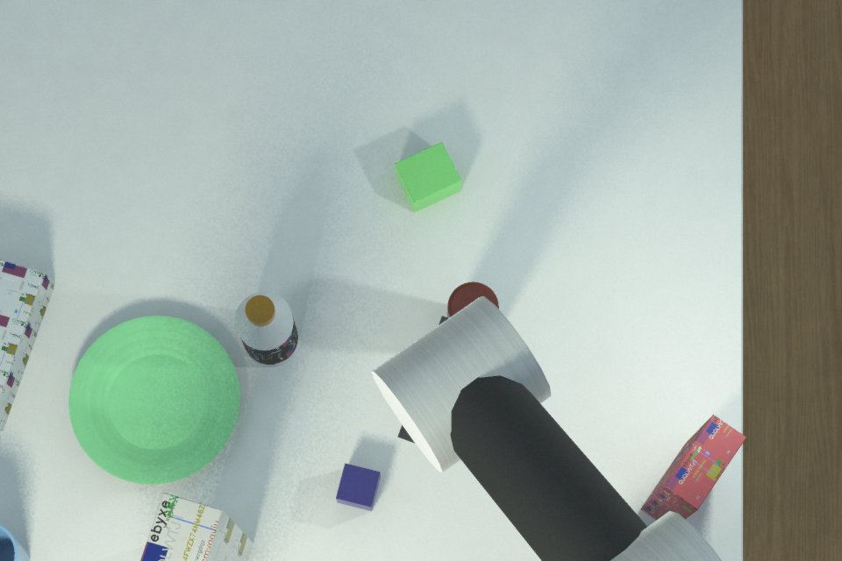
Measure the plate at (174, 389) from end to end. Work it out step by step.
True size ≈ 18.3 cm
Opposite edges: (77, 438), (230, 361)
Size in the image = sqrt((230 - 77)^2 + (438 - 361)^2) = 171 px
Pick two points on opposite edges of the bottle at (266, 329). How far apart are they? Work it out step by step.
True size ≈ 5.8 cm
Opposite edges: (242, 340), (293, 317)
Size in the image = sqrt((293 - 242)^2 + (340 - 317)^2) = 56 px
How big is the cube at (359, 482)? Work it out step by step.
True size ≈ 4.2 cm
Opposite edges: (353, 506), (363, 468)
Size in the image = sqrt((363 - 353)^2 + (506 - 468)^2) = 39 px
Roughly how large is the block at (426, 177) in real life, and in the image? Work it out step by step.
True size ≈ 6.2 cm
Opposite edges: (403, 188), (453, 165)
Size in the image = sqrt((453 - 403)^2 + (188 - 165)^2) = 55 px
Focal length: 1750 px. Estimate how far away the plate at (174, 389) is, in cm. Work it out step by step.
Distance from the camera = focal length * true size / size in the image = 1750 * 18.3 / 171 = 187.3 cm
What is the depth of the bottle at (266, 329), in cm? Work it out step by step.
Distance from the camera = focal length * true size / size in the image = 1750 * 5.8 / 56 = 181.2 cm
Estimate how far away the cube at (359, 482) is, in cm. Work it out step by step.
Distance from the camera = focal length * true size / size in the image = 1750 * 4.2 / 39 = 188.5 cm
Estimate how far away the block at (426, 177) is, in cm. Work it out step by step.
Distance from the camera = focal length * true size / size in the image = 1750 * 6.2 / 55 = 197.3 cm
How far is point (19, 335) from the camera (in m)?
1.875
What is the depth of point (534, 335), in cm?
193.9
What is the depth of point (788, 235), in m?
2.910
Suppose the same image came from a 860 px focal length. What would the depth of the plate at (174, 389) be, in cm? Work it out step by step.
Distance from the camera = focal length * true size / size in the image = 860 * 18.3 / 171 = 92.0 cm
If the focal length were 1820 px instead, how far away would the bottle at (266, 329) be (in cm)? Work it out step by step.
Distance from the camera = focal length * true size / size in the image = 1820 * 5.8 / 56 = 188.5 cm
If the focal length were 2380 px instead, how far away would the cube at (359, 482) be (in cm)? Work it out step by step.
Distance from the camera = focal length * true size / size in the image = 2380 * 4.2 / 39 = 256.3 cm
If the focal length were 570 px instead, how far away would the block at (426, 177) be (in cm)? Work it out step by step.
Distance from the camera = focal length * true size / size in the image = 570 * 6.2 / 55 = 64.3 cm
